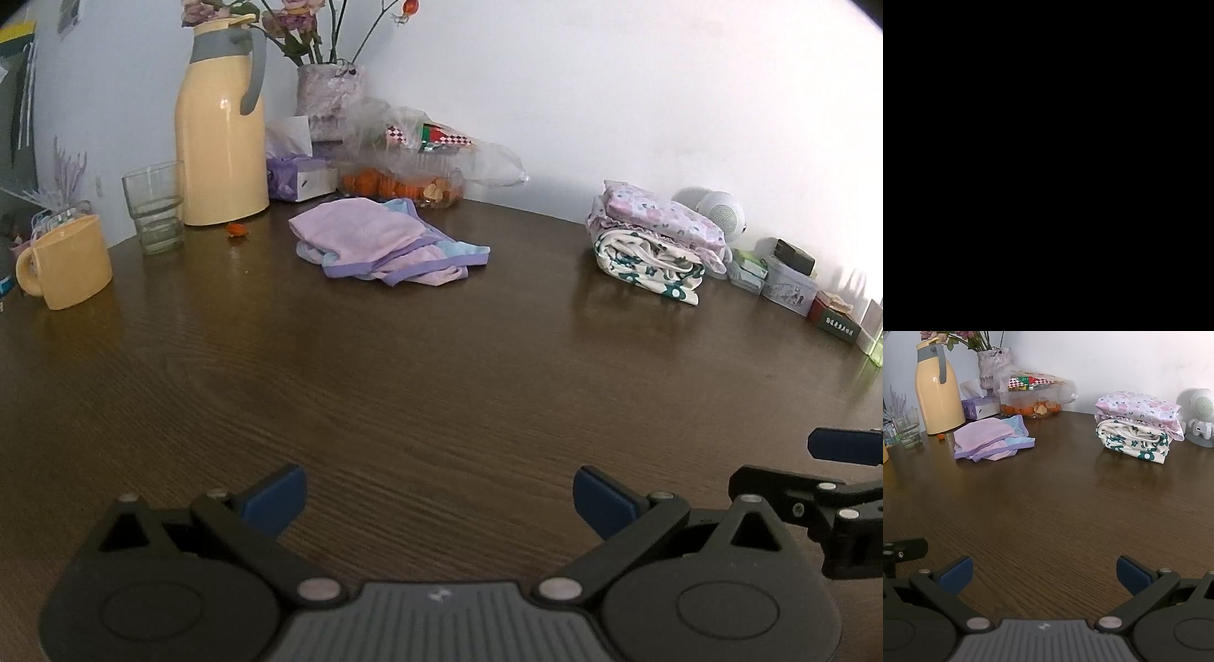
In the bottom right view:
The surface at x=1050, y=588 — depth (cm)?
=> 19.0
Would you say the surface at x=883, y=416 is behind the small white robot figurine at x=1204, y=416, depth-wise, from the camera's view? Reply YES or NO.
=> YES
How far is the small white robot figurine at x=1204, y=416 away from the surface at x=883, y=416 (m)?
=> 2.593
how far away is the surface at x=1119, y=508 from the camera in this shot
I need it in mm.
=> 274
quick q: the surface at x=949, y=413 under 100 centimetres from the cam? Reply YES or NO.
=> YES
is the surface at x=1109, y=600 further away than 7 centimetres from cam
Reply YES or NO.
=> YES
